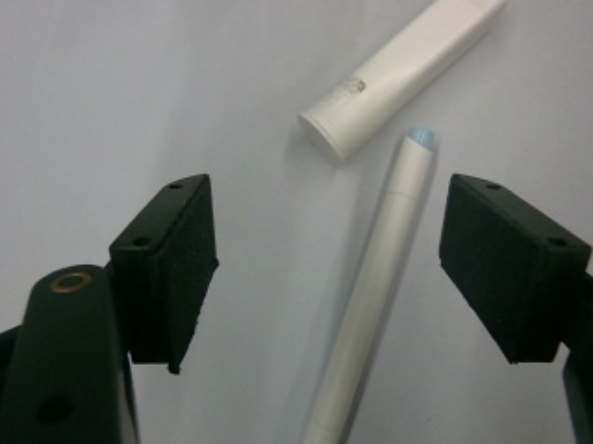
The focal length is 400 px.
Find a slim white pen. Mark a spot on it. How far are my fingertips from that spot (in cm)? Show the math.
Where the fingertips would meet: at (336, 229), depth ≈ 11.2 cm
Slim white pen: at (377, 285), depth ≈ 15.8 cm
Ahead = object depth - fingertip depth = 15.8 - 11.2 = 4.6 cm
Right of the fingertips ≈ 2.0 cm
Down from the fingertips ≈ 2.3 cm
Distance = sqrt(ahead^2 + right^2 + down^2) = sqrt(4.6^2 + 2.0^2 + 2.3^2) = 5.5 cm
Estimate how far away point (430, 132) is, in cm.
16.2
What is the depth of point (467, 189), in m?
0.097
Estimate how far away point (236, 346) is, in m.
0.168
